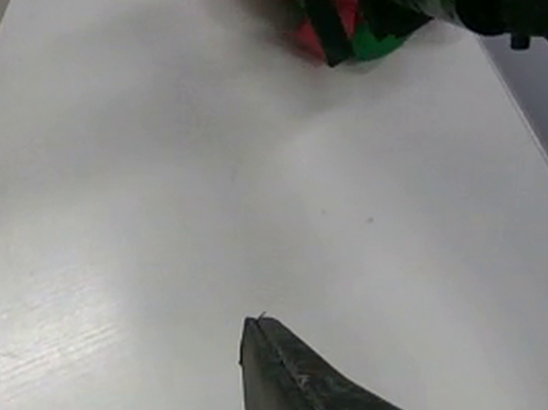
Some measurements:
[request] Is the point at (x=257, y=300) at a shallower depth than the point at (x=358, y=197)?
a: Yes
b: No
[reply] a
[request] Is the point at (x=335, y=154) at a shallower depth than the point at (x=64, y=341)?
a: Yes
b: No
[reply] b
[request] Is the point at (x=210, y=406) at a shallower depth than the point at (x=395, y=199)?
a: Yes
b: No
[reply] a
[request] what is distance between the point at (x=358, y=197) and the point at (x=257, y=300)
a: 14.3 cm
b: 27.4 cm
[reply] a
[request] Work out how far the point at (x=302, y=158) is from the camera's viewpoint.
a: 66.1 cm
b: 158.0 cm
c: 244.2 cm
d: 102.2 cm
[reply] a
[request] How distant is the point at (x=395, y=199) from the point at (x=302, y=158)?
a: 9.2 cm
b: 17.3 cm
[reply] a
